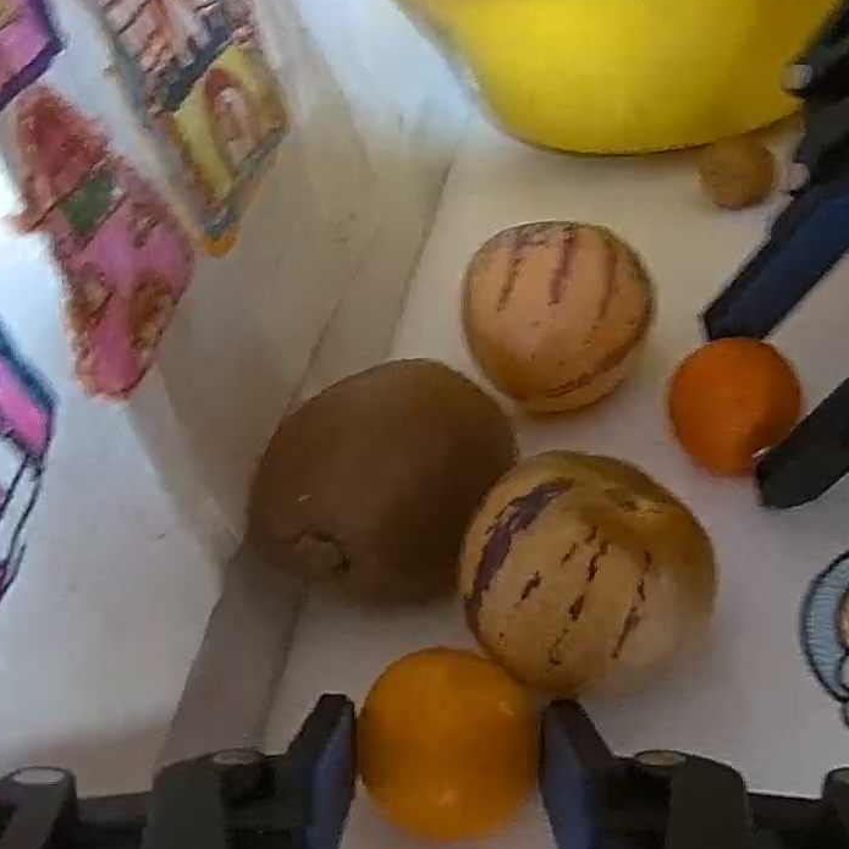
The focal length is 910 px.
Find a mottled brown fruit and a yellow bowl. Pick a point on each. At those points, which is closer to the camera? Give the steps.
Mottled brown fruit: at (374, 478), depth ≈ 18.7 cm
Yellow bowl: at (666, 48), depth ≈ 29.6 cm
Compare the depths: 18.7 < 29.6
Answer: mottled brown fruit
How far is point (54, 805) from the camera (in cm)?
8.8
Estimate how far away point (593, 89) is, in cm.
32.1
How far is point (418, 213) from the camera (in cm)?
35.3
